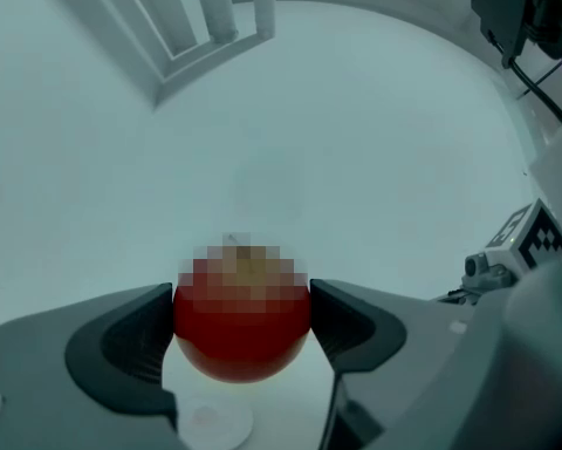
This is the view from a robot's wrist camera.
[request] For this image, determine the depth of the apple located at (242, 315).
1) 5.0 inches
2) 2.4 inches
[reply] 2) 2.4 inches
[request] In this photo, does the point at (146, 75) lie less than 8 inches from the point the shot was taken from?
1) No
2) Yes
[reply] 1) No
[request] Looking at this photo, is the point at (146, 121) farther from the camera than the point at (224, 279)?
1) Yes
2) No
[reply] 1) Yes
